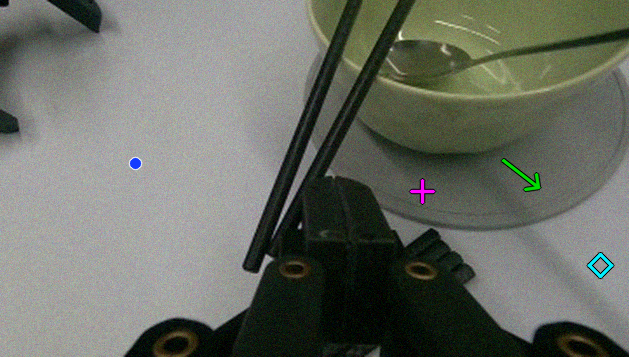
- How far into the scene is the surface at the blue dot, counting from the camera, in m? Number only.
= 0.207
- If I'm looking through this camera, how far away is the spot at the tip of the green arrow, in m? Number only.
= 0.172
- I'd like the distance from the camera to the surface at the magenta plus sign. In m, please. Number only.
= 0.176
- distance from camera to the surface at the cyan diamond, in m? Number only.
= 0.157
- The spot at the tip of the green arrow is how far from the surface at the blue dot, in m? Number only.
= 0.203
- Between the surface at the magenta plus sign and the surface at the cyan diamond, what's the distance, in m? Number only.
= 0.074
